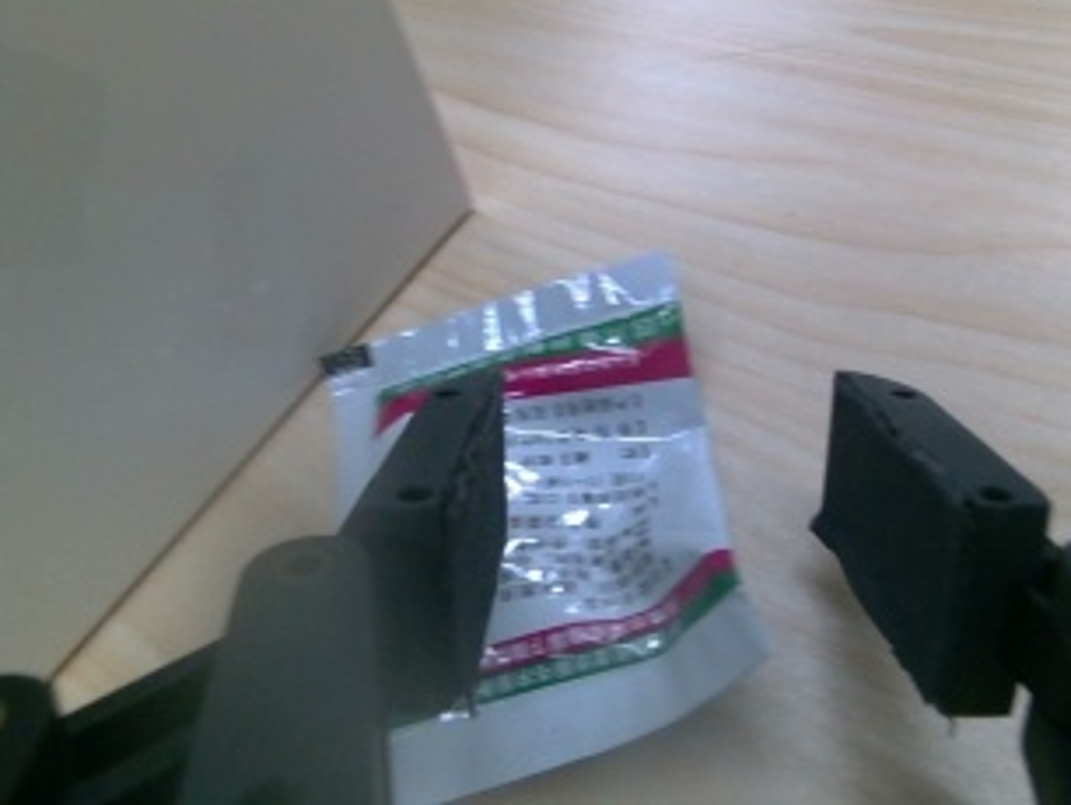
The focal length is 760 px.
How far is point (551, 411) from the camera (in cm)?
13.3
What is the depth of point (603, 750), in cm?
11.3
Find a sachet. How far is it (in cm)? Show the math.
Pixel: (596, 491)
Edges: (480, 310), (587, 756)
Span in pixels = √((587 − 480)² + (756 − 310)²) = 459 px
Physical span ≈ 8.2 cm
Depth = focal length × physical span ÷ span in pixels = 760 × 8.2 ÷ 459 = 13.6 cm
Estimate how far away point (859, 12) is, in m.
0.194
